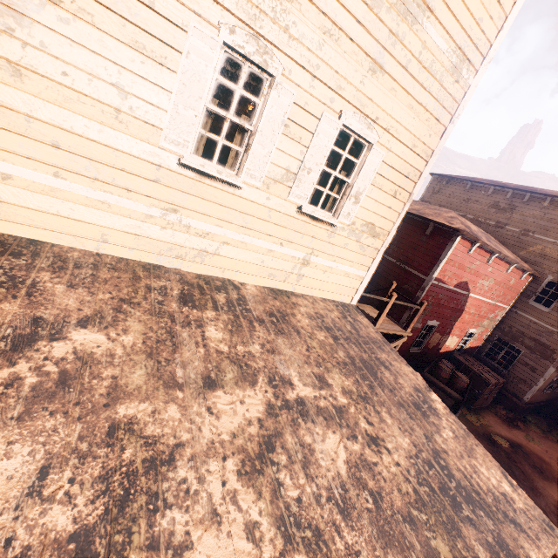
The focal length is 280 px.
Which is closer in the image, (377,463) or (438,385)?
(377,463)

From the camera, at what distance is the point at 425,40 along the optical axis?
437 cm

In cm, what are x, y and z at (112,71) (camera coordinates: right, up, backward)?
(-183, 229, -307)

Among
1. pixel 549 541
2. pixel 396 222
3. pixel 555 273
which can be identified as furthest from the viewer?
pixel 555 273

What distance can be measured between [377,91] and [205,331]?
4501 millimetres

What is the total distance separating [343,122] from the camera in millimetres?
4379

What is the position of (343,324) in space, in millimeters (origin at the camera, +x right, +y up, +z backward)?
(1256, -885, -5395)

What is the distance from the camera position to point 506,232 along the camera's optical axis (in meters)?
16.4

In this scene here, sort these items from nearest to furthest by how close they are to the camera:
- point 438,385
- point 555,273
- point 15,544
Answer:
point 15,544
point 438,385
point 555,273

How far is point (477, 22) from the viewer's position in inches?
181

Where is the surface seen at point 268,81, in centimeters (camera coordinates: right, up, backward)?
(-15, 265, -375)

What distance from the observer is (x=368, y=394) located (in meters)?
3.88

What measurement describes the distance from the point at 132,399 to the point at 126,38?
3.67 meters

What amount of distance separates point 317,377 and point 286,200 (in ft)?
9.18

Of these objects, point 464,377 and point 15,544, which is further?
point 464,377

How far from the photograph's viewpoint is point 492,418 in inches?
544

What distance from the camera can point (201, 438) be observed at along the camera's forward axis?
233 cm

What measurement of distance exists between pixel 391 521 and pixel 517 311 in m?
17.6

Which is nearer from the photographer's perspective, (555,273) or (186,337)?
(186,337)

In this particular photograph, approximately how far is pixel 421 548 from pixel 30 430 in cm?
321

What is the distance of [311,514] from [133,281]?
10.4ft

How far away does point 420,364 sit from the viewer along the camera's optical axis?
13.7 m

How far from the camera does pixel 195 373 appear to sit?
2861 mm
